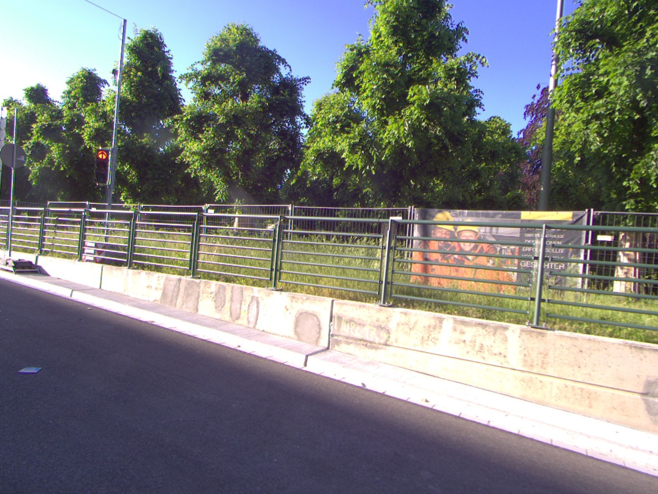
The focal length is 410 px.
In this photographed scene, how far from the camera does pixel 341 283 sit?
7059mm

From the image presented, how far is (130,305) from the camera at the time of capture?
25.4ft

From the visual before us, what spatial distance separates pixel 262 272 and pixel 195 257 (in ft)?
4.30

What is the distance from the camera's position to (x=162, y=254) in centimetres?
900

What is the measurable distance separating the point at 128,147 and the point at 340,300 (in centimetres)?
1667

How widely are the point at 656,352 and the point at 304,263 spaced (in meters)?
5.09

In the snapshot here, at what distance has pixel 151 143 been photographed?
1935cm

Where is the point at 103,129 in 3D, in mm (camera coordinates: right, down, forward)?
(-10483, -5261, 19284)

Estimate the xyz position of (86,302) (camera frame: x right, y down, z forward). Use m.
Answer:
(-4.86, 1.08, 8.21)

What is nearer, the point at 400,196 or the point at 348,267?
the point at 348,267

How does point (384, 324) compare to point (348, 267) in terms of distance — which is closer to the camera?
point (384, 324)

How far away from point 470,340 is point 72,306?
7.09m

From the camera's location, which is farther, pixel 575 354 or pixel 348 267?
pixel 348 267

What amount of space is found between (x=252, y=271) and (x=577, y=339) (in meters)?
5.55

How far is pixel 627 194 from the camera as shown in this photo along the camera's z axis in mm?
10499

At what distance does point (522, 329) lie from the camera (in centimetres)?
477

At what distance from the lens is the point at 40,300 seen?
25.7 ft

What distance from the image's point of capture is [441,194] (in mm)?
18511

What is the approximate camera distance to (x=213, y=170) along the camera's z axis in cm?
1509

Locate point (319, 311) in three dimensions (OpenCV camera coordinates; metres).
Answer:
(-0.15, 0.95, 6.16)

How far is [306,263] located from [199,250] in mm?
2270

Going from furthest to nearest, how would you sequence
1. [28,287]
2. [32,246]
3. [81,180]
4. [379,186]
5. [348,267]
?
[81,180] → [379,186] → [32,246] → [28,287] → [348,267]

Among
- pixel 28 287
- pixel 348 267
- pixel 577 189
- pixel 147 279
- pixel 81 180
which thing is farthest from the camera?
pixel 81 180
